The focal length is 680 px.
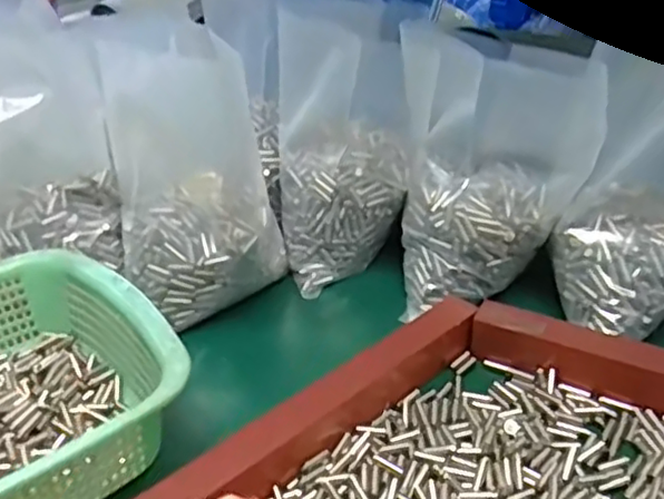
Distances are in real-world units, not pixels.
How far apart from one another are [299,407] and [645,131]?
0.953ft

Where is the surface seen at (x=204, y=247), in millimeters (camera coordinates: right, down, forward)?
(-97, -1, 514)

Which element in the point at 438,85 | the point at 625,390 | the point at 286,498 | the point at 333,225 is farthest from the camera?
the point at 333,225

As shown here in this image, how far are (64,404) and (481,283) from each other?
320 millimetres

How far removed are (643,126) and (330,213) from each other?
0.794ft

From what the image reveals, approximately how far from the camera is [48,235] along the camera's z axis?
529 millimetres

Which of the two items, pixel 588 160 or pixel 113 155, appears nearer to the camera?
pixel 588 160

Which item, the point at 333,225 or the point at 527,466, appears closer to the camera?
the point at 527,466

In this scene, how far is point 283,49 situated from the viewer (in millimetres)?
543

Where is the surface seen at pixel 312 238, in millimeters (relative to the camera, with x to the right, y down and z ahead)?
(-17, -9, 576)

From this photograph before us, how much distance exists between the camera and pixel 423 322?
0.476 meters

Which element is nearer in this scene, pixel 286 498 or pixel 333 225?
pixel 286 498

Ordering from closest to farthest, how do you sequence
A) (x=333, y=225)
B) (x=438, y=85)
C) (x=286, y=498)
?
(x=286, y=498) → (x=438, y=85) → (x=333, y=225)

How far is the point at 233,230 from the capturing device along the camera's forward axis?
52.5 cm

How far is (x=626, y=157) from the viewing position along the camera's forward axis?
1.517 ft

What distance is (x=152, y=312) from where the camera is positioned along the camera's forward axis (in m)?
0.442

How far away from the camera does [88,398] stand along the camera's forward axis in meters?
0.472

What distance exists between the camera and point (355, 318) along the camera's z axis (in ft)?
1.900

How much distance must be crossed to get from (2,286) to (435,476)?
338mm

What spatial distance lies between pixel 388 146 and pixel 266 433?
296 mm

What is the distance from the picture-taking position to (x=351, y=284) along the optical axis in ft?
1.936

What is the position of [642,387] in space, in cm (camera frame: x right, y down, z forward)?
(20.5, 9.1, 44.8)

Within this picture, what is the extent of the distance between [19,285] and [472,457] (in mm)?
348
